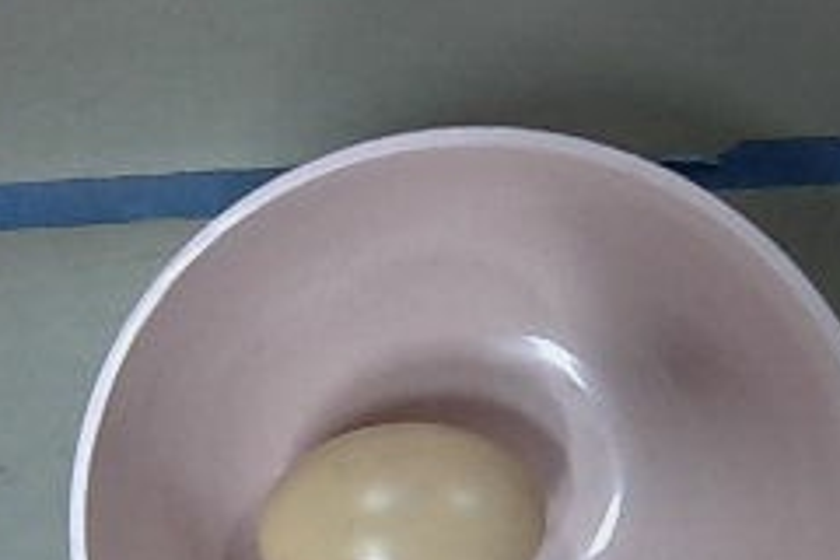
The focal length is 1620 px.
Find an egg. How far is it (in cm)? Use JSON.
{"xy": [400, 523], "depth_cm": 31.9}
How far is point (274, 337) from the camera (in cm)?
32.3
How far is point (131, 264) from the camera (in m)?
0.347
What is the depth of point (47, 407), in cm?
35.4
